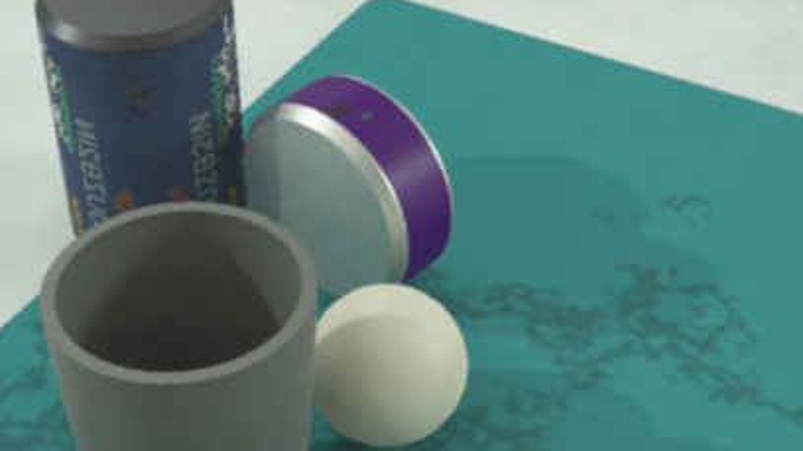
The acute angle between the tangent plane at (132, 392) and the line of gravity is 2 deg.
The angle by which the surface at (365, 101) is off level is 8 deg.
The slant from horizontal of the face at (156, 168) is 90 deg.
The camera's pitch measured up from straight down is 51 deg.
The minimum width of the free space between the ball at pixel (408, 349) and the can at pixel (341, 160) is 1.7 cm.
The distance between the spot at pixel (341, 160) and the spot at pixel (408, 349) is 8.3 cm.
